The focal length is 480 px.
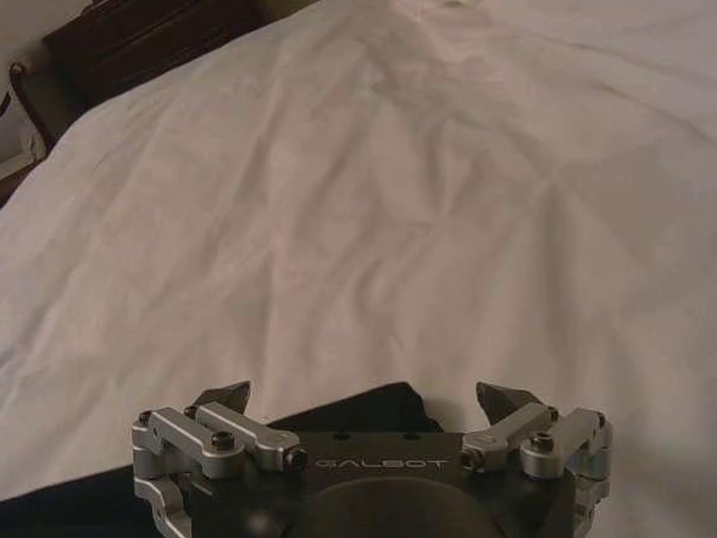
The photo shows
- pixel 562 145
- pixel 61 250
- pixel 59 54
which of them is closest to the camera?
pixel 562 145

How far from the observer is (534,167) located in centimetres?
39.8

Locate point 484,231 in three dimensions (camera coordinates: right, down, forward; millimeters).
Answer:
(90, -27, 346)

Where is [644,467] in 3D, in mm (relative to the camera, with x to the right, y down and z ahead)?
(122, 85, 204)

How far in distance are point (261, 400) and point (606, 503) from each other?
0.207 meters

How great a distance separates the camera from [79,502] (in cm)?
27.7

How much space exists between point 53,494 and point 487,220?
0.341m

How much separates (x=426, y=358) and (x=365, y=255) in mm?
126

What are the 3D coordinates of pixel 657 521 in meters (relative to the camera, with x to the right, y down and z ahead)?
(0.119, 0.100, 0.189)

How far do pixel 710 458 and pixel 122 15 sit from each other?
120.69 inches

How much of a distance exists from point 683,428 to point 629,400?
23 mm

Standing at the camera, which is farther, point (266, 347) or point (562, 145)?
point (562, 145)

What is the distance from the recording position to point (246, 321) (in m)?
0.394

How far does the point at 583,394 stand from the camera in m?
0.235

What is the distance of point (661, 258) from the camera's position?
0.269 m

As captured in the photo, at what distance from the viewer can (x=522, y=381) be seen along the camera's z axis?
0.252 metres

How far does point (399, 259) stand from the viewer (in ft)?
1.203

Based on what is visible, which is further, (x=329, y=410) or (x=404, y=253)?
(x=404, y=253)

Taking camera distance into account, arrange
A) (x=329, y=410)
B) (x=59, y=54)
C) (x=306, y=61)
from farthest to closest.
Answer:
(x=59, y=54)
(x=306, y=61)
(x=329, y=410)

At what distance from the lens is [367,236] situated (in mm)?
410

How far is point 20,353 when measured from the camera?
50.7 cm

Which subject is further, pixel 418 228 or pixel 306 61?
pixel 306 61

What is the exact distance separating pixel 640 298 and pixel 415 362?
12.7 cm
